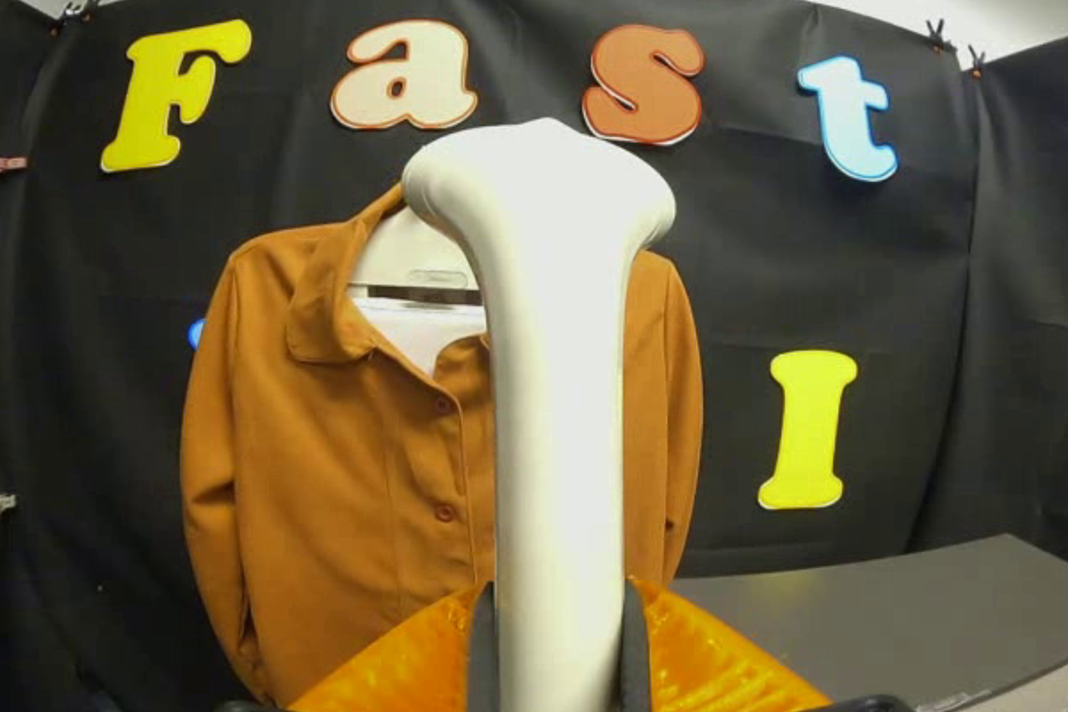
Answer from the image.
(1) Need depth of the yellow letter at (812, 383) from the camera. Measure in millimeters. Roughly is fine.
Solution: 924
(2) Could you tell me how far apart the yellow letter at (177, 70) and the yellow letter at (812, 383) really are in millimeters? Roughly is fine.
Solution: 1316
